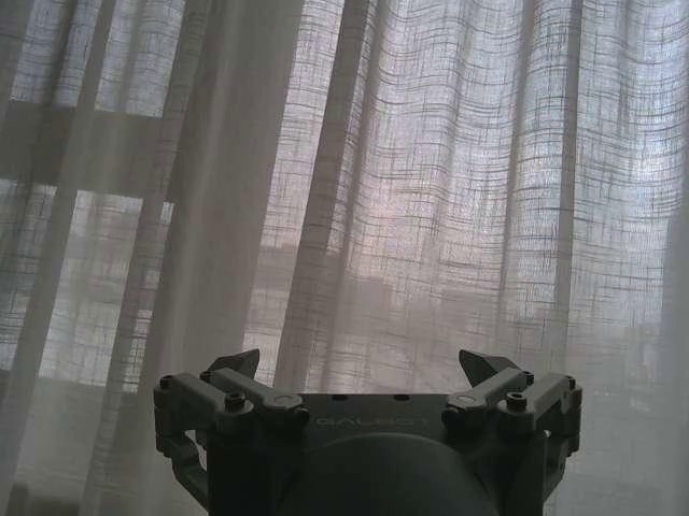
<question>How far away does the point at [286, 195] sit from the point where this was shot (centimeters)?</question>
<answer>About 49.8 cm.</answer>
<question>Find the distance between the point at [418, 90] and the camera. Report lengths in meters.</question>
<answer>Estimated at 0.496 m.</answer>
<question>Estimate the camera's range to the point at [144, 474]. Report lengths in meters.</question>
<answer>Roughly 0.442 m.</answer>
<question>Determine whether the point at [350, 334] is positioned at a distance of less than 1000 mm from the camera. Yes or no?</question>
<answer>Yes.</answer>
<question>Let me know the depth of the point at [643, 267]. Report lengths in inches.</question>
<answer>Approximately 18.4 in.</answer>
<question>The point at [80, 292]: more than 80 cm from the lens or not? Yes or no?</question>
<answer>No.</answer>
